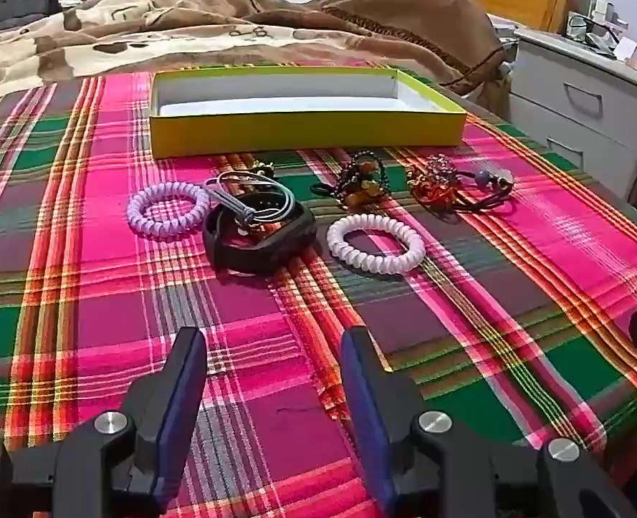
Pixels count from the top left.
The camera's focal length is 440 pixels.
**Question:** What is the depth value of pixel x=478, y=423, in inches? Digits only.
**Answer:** 6.4

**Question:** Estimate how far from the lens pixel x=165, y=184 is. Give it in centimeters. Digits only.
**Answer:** 27.2

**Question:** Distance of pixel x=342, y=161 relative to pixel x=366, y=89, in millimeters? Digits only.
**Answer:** 190

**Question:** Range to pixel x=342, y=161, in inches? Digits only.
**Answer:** 13.5

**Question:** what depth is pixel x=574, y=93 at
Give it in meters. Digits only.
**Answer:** 0.843

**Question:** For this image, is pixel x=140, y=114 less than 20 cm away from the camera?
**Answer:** no

